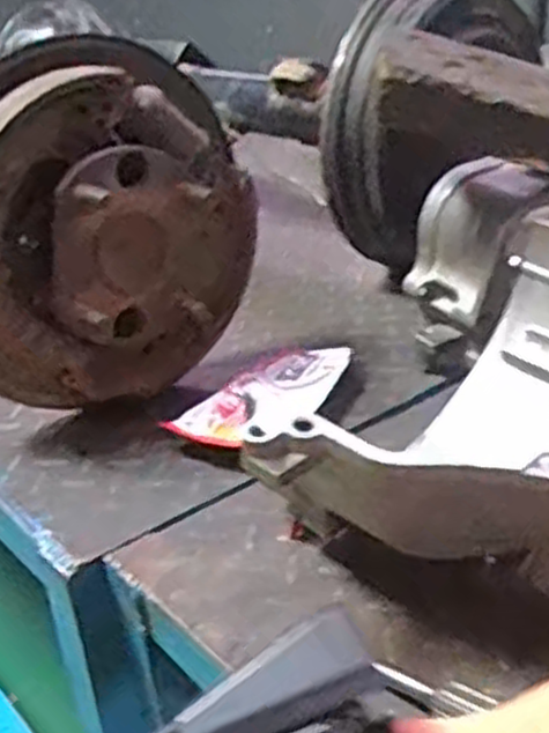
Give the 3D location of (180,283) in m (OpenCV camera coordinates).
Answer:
(-0.072, -0.063, 0.703)

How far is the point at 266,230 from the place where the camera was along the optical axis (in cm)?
109.1

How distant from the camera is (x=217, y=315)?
743 millimetres

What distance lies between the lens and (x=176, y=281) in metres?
0.699

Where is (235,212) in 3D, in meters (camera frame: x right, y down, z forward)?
(-0.031, -0.119, 0.711)

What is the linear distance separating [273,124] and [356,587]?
2.178 ft

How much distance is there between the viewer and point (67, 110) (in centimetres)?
62.1

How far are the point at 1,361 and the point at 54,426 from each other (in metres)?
0.074

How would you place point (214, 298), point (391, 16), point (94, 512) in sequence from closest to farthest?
point (94, 512)
point (214, 298)
point (391, 16)

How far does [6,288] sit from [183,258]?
136 mm

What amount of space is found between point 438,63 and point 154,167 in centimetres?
20.0

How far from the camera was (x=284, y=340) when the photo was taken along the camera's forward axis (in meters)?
0.844

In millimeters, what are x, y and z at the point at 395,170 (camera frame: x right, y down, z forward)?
(110, -177, 842)

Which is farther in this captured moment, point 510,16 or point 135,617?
point 510,16

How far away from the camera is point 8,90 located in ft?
1.991

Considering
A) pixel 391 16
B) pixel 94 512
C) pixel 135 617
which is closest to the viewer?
pixel 135 617

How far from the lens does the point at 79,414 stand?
2.365ft

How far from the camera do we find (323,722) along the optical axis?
28.7 centimetres

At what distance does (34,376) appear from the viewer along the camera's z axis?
2.269 feet

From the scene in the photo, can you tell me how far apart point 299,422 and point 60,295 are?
279mm

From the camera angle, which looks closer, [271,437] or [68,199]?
[271,437]
